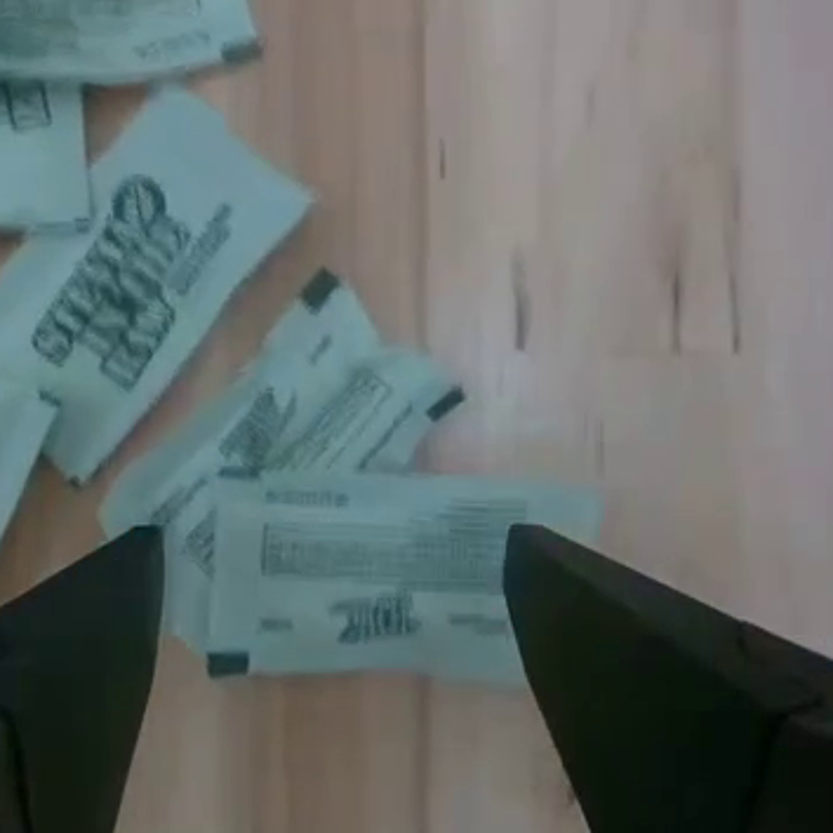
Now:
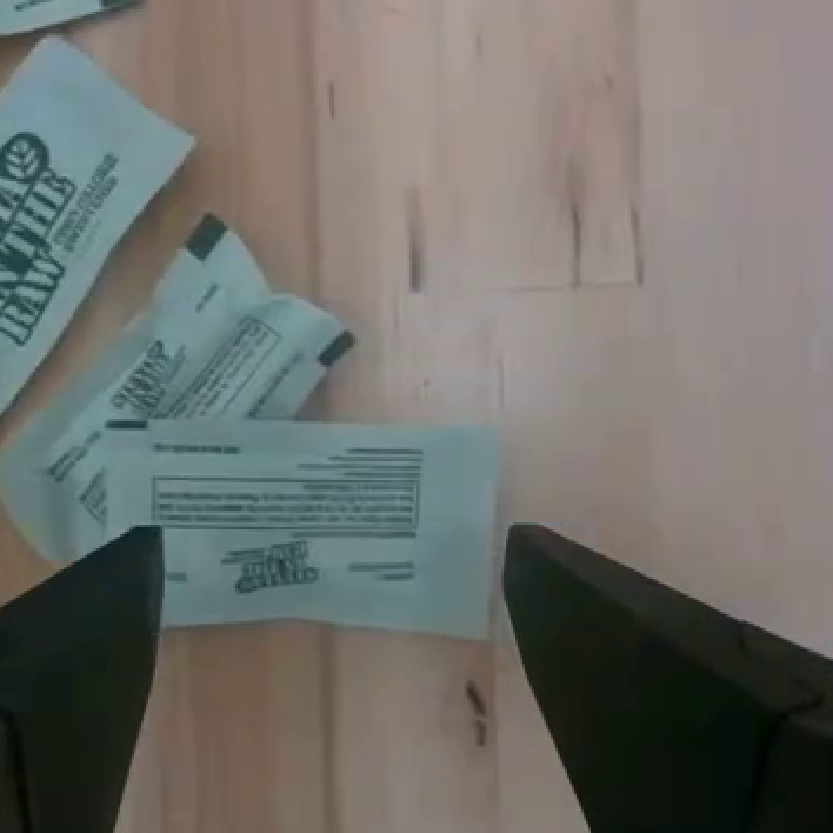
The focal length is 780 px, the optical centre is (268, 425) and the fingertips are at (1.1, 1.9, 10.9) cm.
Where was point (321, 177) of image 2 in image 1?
[432, 236]
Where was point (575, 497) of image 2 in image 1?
[671, 552]
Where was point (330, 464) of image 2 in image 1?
[436, 517]
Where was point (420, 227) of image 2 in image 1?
[524, 288]
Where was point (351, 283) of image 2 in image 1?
[458, 341]
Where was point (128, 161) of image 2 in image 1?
[243, 211]
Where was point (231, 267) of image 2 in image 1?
[344, 320]
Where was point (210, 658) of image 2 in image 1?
[310, 708]
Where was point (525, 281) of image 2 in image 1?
[626, 345]
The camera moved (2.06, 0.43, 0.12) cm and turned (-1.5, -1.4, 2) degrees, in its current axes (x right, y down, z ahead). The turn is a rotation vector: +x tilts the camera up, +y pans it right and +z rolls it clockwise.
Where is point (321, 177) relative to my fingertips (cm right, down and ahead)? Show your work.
Same point in image 1: (432, 236)
Lens distortion: small
Without the rotation = (432, 236) rotated by (1.5, 1.4, -2) degrees = (446, 207)
Shift in x = 446 - 321 = 125 px
Pixels from centre = 446 - 268 = 178 px
Depth = (focal length · move right - pixels from centre · move ahead) / shift = (780 · 2.06 - 178 · 0.12) / 125 = (1606.8 - 21.36) / 125 = 1585.44 / 125 = 12.7 cm
Right of the camera = (x - centre x) · depth / focal length = (321 - 268) · 12.7 / 780 = 0.9 cm
Down from the camera = (y - centre y) · depth / focal length = (177 - 425) · 12.7 / 780 = -4.0 cm
Offset = (right, down, depth) - fingertips = (0.9, -4.0, 12.7) - (1.1, 1.9, 10.9) = (-0.2, -5.9, 1.8) cm
Would closing now pinch that exact spot? no
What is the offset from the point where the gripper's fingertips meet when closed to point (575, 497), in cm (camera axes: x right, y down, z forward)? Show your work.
Same point in image 1: (671, 552)
Lens distortion: small
Without the rotation = (671, 552) rotated by (1.5, 1.4, -2) degrees = (698, 518)
Shift in x = 698 - 575 = 123 px
Pixels from centre = 698 - 268 = 430 px
Depth = (focal length · move right - pixels from centre · move ahead) / shift = (780 · 2.06 - 430 · 0.12) / 123 = (1606.8 - 51.6) / 123 = 1555.2 / 123 = 12.6 cm
Right of the camera = (x - centre x) · depth / focal length = (575 - 268) · 12.6 / 780 = 5.0 cm
Down from the camera = (y - centre y) · depth / focal length = (497 - 425) · 12.6 / 780 = 1.2 cm
Offset = (right, down, depth) - fingertips = (5.0, 1.2, 12.6) - (1.1, 1.9, 10.9) = (3.9, -0.7, 1.7) cm
Would closing now pinch that exact spot? no
